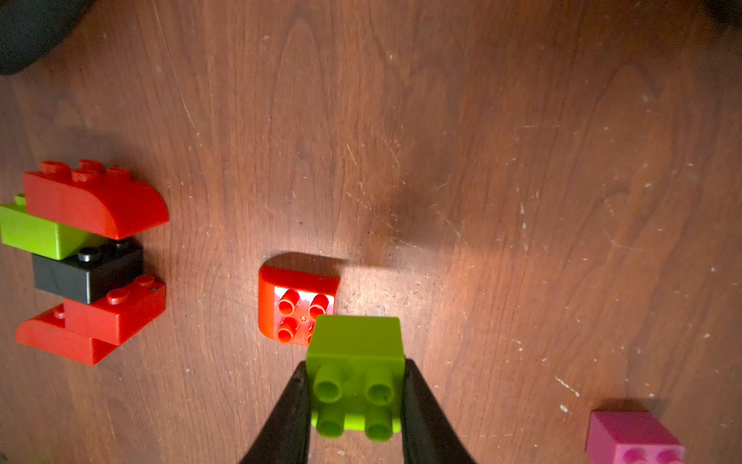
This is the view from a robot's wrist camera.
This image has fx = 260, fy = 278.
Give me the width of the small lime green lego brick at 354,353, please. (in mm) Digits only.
31
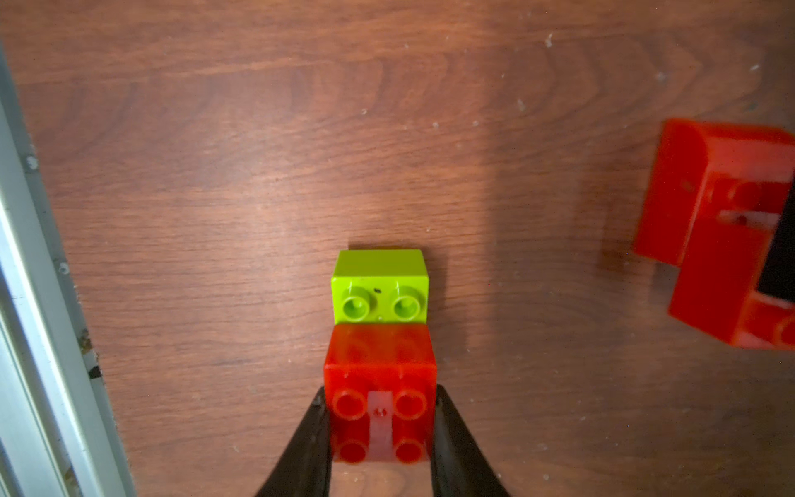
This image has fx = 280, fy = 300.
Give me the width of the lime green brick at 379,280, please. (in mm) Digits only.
31
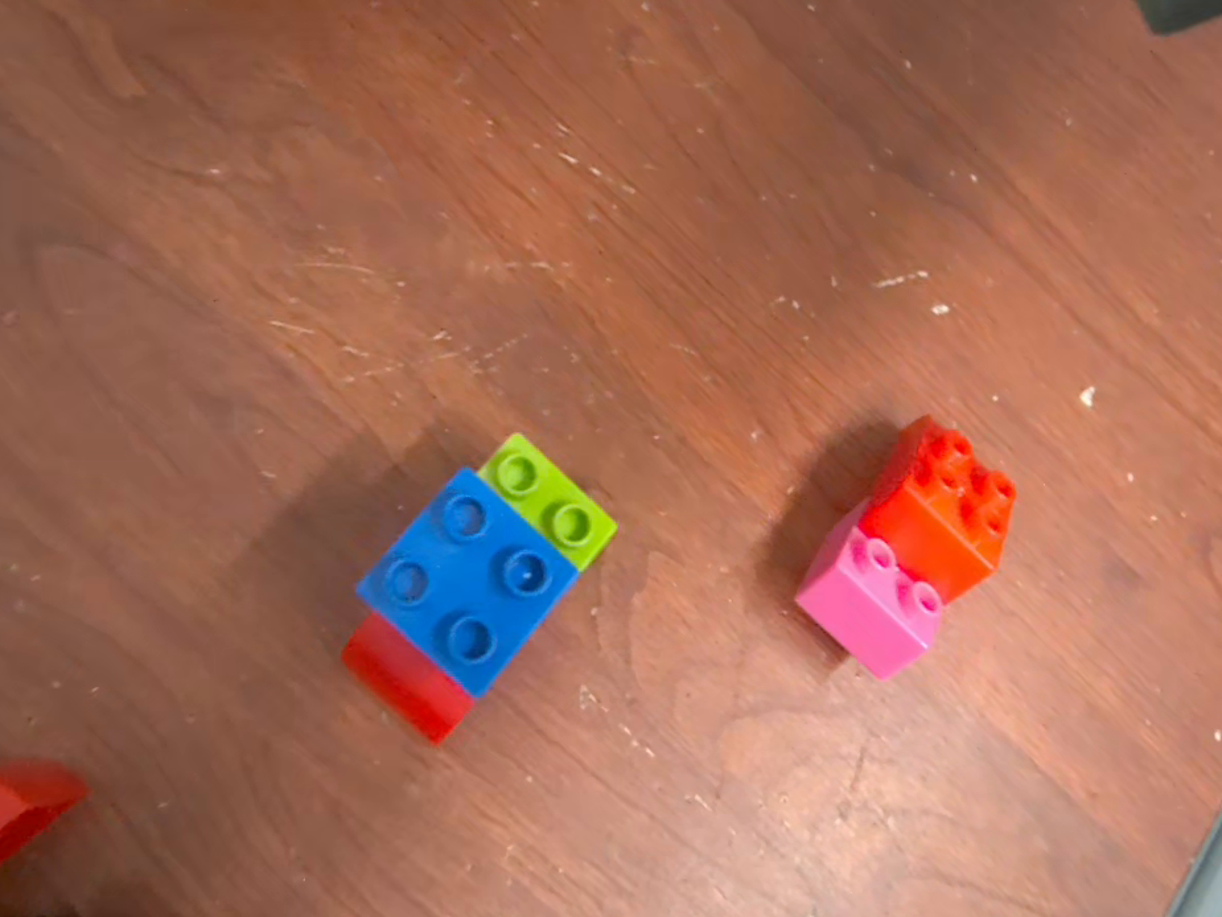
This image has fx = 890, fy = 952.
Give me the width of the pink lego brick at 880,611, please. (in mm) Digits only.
24
